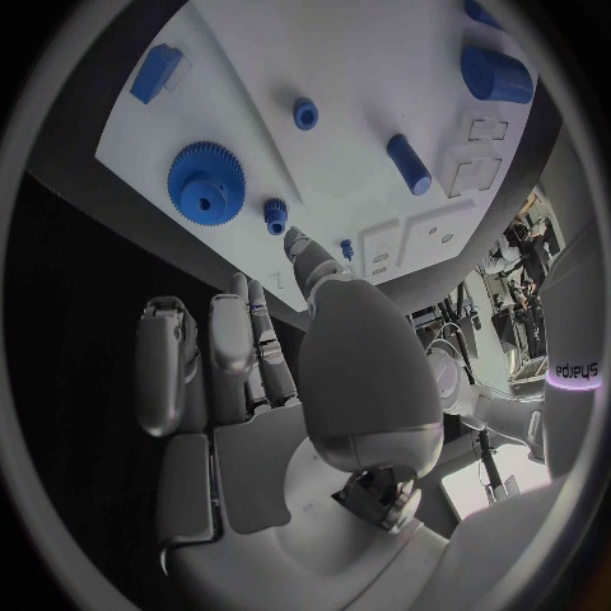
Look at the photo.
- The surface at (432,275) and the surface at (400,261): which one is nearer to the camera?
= surface at (400,261)
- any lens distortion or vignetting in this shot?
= Yes, it's a fisheye-style view with strong curvature and dark corners around a circular rim.
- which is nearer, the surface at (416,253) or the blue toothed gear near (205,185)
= blue toothed gear near (205,185)
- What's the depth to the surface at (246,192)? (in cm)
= 12.9
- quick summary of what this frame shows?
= A grey multi-fingered robot hand is held near a white work surface with blue gears, cylinders and other small blue parts on it, with another robot arm and a cluttered room off to the right.
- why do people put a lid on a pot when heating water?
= The lid traps heat and steam, so the water boils sooner and less energy is wasted.
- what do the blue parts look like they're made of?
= They look like plastic.
